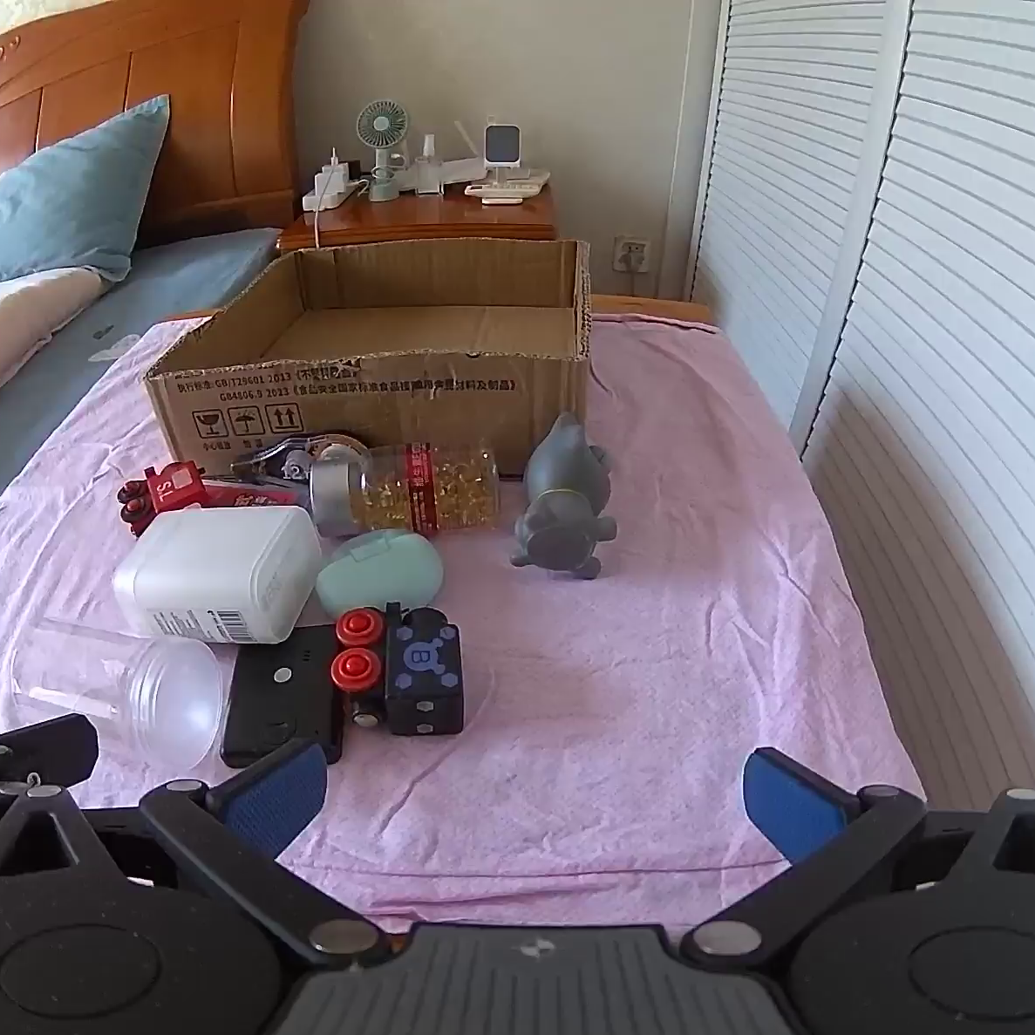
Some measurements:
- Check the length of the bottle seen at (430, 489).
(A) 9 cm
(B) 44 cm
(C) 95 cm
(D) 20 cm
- (A) 9 cm
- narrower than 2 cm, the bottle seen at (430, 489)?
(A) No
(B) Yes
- (A) No
